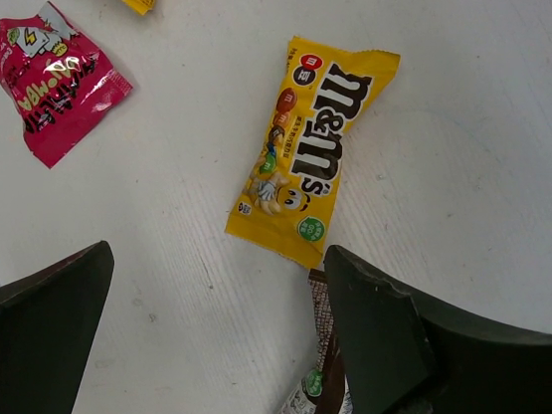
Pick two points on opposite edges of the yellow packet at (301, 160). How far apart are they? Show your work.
True size ~ 12.6 cm
Opposite edges: (267, 246), (345, 52)
Size in pixels = sqrt((345 - 267)**2 + (246 - 52)**2) = 209 px
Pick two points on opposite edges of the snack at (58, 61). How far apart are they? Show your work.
True size ~ 7.0 cm
Opposite edges: (15, 103), (85, 36)
Size in pixels = sqrt((85 - 15)**2 + (103 - 36)**2) = 97 px
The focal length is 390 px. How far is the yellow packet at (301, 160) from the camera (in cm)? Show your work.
Distance from the camera = focal length * true size / size in pixels = 390 * 12.6 / 209 = 23.5 cm
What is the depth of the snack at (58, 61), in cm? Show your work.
Distance from the camera = focal length * true size / size in pixels = 390 * 7.0 / 97 = 28.1 cm
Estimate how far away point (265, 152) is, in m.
0.234
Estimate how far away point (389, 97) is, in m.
0.243
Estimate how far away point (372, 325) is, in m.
0.102
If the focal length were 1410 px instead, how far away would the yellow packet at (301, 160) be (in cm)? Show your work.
Distance from the camera = focal length * true size / size in pixels = 1410 * 12.6 / 209 = 85.0 cm
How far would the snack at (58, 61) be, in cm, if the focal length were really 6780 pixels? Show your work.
Distance from the camera = focal length * true size / size in pixels = 6780 * 7.0 / 97 = 489.3 cm
